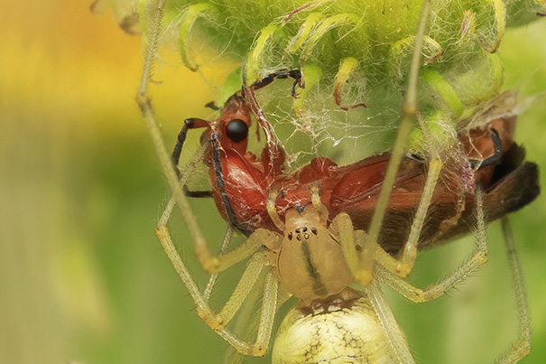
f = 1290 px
[request] distance camera the spider
[reply] about 1.5 in
[request] distance camera point column 383, row 203
[reply] about 1.4 in
[request] distance camera point column 443, row 191
[reply] about 1.4 in
[request] distance camera point column 310, row 320
[reply] about 1.4 in
[request] distance camera point column 280, row 9
[reply] about 1.3 in
